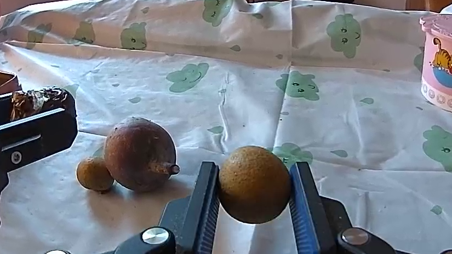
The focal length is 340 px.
the brownish round fruit at pixel (x=254, y=180) width (real) - 0.9 inches
more remote of the brownish-green round fruit at pixel (x=93, y=175) and the brownish round fruit at pixel (x=254, y=180) - The brownish-green round fruit
true distance the brownish-green round fruit at pixel (x=93, y=175) to the brownish round fruit at pixel (x=254, y=180) - 5.7 inches
